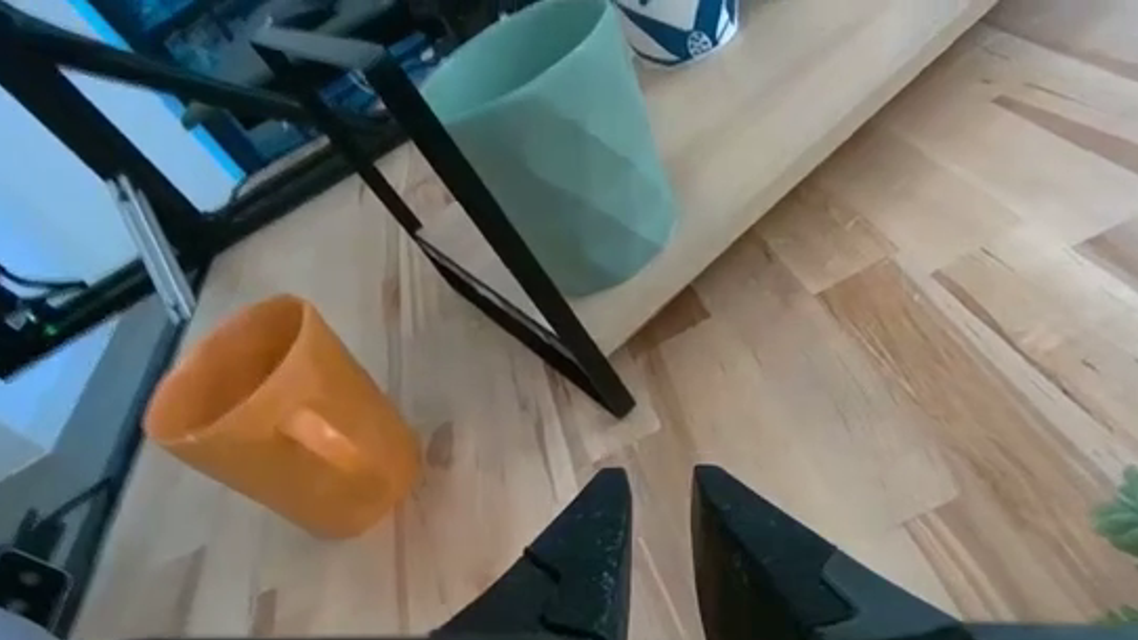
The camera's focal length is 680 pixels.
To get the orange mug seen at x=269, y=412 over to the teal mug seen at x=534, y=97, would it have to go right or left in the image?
right
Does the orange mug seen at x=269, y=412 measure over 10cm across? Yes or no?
no
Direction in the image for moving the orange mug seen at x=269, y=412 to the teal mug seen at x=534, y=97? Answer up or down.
up
